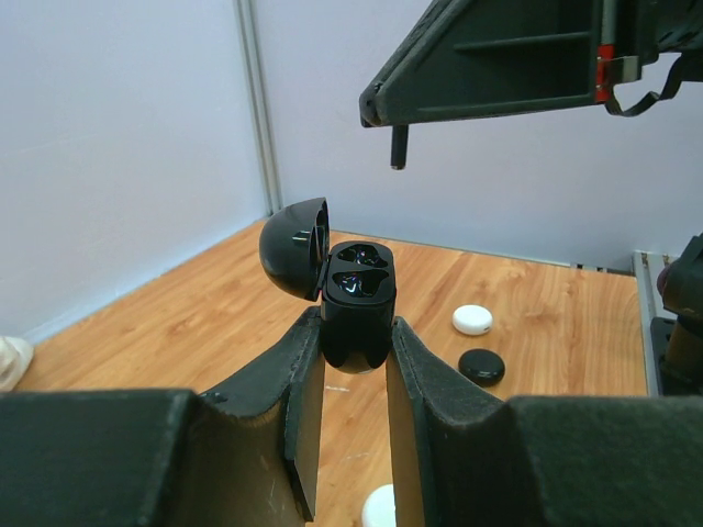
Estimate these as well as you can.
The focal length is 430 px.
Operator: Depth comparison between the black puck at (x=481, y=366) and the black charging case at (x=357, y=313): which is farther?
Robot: the black puck
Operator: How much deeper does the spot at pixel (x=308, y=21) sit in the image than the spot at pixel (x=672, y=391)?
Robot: about 14.5 inches
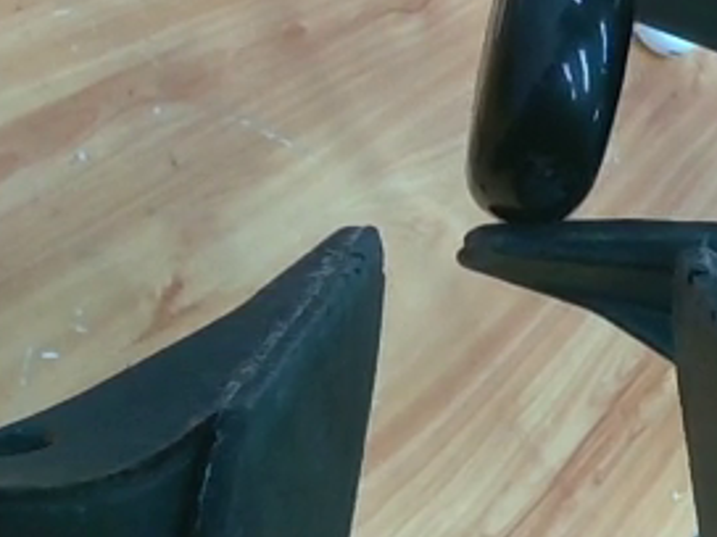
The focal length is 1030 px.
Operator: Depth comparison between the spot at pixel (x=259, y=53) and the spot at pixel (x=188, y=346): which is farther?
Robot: the spot at pixel (x=259, y=53)
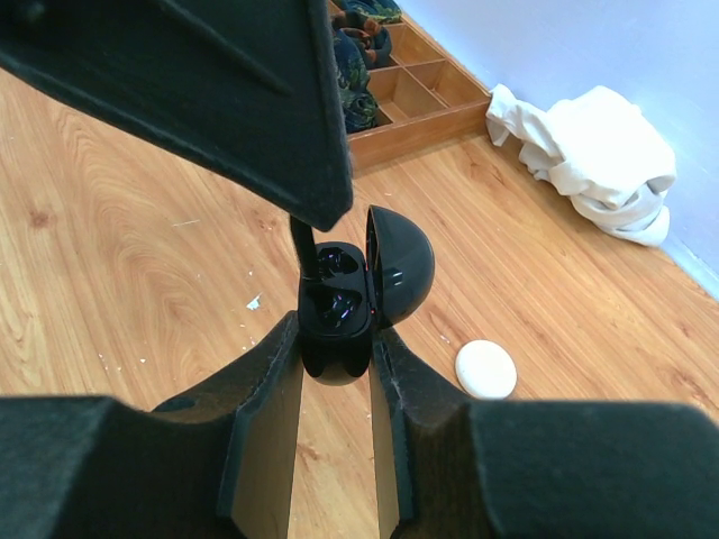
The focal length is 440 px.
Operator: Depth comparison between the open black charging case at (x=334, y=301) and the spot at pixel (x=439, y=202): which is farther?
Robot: the spot at pixel (x=439, y=202)
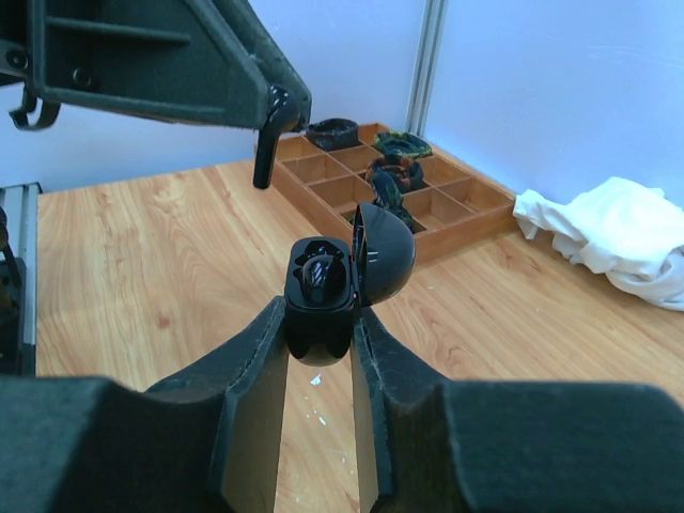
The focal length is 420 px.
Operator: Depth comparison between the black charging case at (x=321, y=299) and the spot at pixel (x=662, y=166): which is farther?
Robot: the spot at pixel (x=662, y=166)
